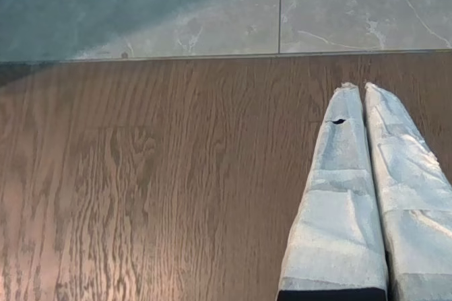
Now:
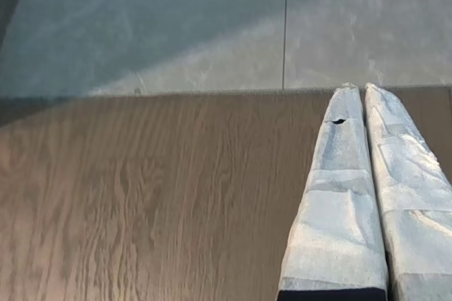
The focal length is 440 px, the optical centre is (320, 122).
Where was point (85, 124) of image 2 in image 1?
[71, 91]
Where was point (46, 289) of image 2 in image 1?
[40, 262]
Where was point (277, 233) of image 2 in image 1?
[274, 205]
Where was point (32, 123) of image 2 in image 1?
[15, 90]
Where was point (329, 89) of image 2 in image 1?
[328, 53]
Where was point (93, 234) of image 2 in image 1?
[85, 206]
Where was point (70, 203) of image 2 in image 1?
[60, 174]
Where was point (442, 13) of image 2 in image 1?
out of view
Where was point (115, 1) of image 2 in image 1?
out of view
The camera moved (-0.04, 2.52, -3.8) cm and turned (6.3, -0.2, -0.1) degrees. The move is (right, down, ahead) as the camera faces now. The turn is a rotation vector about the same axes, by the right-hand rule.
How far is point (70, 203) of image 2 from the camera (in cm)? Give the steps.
Match in image 1: (60, 174)
Lens distortion: small
With the camera's turn undone = (60, 174) rotated by (-6.3, 0.2, 0.1) degrees = (57, 223)
Shift in y = 223 - 203 = 20 px
Pixels from centre = 223 - 122 = 101 px
Depth = (focal length * move down - pixels from centre * move ahead) / shift = (440 * 2.52 - 101 * (-3.8)) / 20 = (1108.8 - (-383.8)) / 20 = 1492.6 / 20 = 74.6 cm
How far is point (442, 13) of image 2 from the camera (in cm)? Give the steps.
Match in image 1: out of view, so can't triangulate
Estimated depth ≈ 91.6 cm
